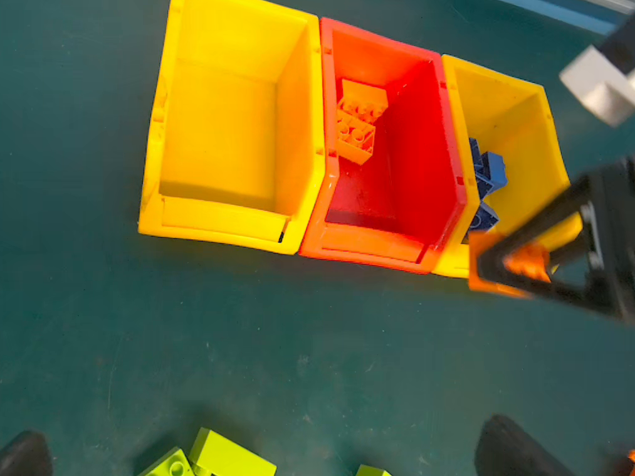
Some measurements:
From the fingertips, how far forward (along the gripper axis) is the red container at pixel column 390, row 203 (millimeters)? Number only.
292
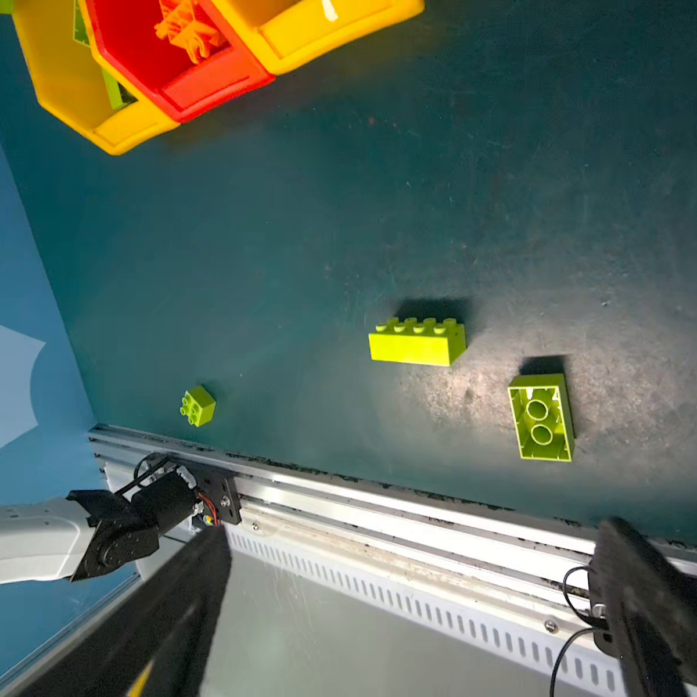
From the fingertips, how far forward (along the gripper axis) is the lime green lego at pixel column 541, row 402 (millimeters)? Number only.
142
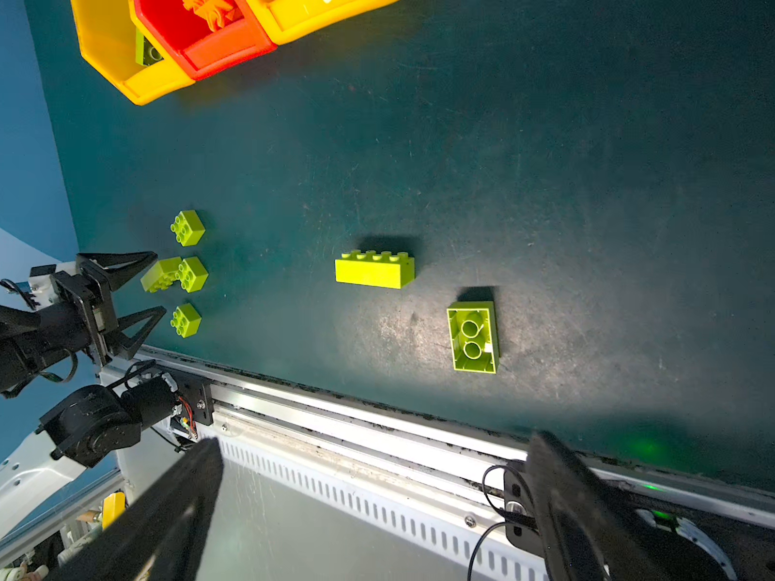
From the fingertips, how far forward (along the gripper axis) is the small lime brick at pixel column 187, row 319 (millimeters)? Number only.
315
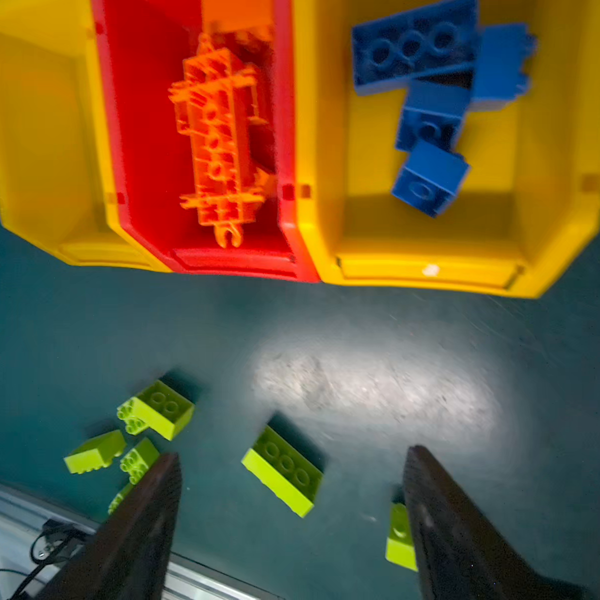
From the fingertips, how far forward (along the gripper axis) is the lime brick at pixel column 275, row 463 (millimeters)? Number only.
123
